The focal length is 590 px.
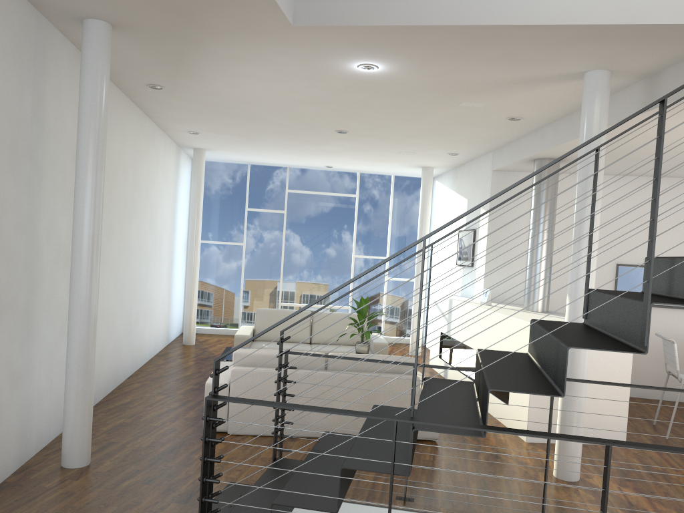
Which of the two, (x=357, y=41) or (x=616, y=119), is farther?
(x=616, y=119)

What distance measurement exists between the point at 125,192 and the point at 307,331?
2.59 meters

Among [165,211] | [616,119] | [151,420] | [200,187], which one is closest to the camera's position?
[616,119]

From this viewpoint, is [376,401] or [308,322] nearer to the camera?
[376,401]

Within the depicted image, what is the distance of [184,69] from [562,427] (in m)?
3.29

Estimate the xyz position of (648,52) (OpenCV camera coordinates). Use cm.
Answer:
(160, -115, 309)

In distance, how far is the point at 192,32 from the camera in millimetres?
3226

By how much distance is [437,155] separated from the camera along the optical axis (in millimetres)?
6590

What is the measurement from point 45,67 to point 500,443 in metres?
3.67

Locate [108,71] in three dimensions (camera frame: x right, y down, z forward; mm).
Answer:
(-1261, -1085, 3198)

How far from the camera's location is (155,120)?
5.68 m

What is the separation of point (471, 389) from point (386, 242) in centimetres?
588

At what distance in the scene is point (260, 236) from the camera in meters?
8.35

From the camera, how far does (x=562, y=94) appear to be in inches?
155

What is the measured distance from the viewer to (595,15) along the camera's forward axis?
2.78m

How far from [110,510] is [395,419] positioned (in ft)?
5.15

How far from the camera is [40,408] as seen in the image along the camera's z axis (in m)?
3.40

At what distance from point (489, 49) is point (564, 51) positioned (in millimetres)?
393

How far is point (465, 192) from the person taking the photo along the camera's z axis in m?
6.98

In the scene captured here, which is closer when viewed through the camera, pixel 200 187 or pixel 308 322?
pixel 308 322

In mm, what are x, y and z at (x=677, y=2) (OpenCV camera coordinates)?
(1538, -1235, 2713)

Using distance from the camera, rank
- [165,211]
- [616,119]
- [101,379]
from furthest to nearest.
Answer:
1. [165,211]
2. [101,379]
3. [616,119]

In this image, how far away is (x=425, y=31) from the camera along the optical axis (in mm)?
2994
